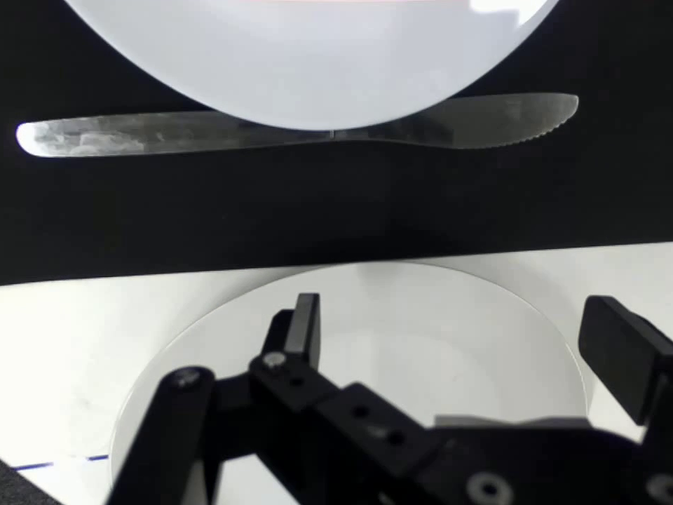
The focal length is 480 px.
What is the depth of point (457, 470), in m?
0.073
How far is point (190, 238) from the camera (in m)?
0.204
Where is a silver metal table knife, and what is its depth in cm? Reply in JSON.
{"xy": [250, 135], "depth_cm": 18.7}
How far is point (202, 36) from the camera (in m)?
0.159
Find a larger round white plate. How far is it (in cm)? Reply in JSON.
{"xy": [404, 351], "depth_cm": 23.8}
